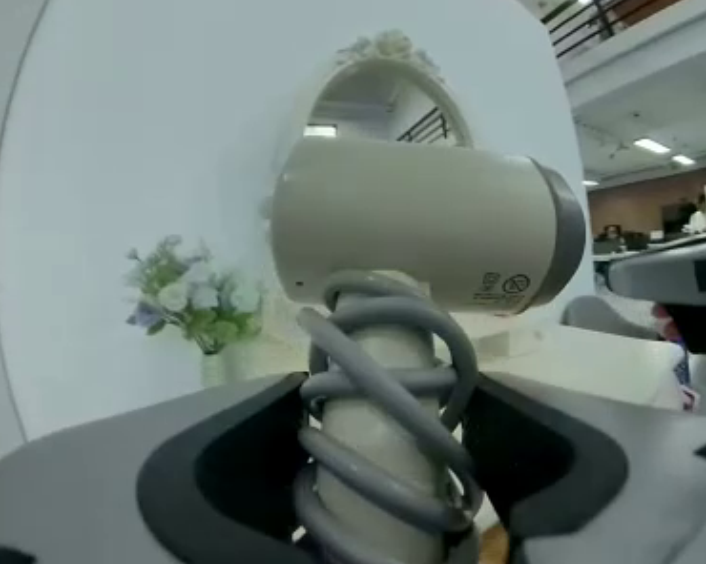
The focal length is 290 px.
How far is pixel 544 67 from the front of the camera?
83.5 centimetres

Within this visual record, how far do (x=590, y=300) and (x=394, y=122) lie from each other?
96.2 centimetres

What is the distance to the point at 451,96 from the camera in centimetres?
64.2

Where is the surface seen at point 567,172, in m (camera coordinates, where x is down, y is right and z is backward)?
(-0.397, 0.815, -0.865)

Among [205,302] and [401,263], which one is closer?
[401,263]

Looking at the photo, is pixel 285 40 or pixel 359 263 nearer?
pixel 359 263

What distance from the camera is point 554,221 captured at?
0.098 metres

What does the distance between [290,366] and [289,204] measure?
48.1 centimetres

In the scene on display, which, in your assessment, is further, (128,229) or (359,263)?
(128,229)

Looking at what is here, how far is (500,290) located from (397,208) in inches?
2.18

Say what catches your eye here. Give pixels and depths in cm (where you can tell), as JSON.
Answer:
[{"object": "cream dryer", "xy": [426, 233], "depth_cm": 9.8}, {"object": "oval mirror", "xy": [378, 111]}, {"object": "grey cord", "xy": [380, 479]}]

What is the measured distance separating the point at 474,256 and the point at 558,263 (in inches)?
1.62

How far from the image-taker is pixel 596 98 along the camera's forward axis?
1778mm

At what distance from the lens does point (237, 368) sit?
0.539 metres

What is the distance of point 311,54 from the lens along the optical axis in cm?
54.8

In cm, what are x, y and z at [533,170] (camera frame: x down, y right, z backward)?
(-4.5, 7.5, -10.1)

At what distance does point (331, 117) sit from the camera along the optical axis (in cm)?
59.7

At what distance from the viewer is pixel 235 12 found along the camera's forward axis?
19.14 inches
